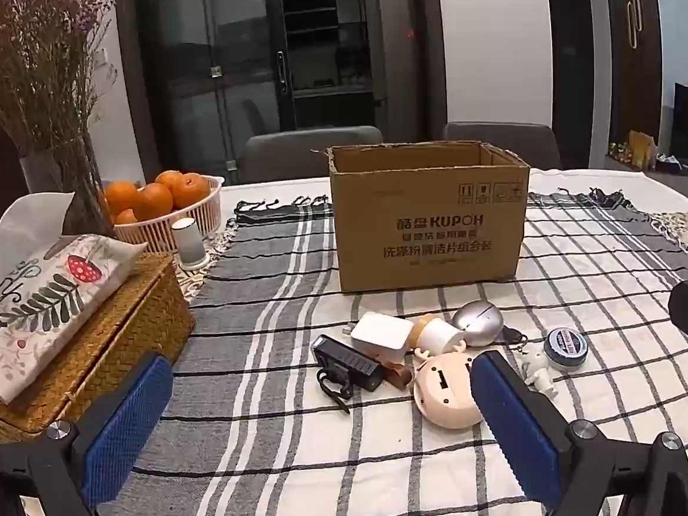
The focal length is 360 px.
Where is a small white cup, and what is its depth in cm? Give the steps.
Position in the image: (190, 240)
Endpoints: (182, 218), (196, 268)
Apparent size = √((196 − 182)² + (268 − 218)²) = 52 px
True size ≈ 8.1 cm
Depth = focal length × true size ÷ apparent size = 360 × 8.1 ÷ 52 = 56.1 cm
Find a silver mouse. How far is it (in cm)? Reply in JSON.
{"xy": [478, 319], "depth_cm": 33.4}
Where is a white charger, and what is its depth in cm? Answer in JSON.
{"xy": [381, 334], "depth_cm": 34.4}
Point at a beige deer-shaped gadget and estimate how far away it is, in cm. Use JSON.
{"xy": [443, 389], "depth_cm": 26.1}
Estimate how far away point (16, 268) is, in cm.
23.7
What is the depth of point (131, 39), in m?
1.43
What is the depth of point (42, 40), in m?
0.31
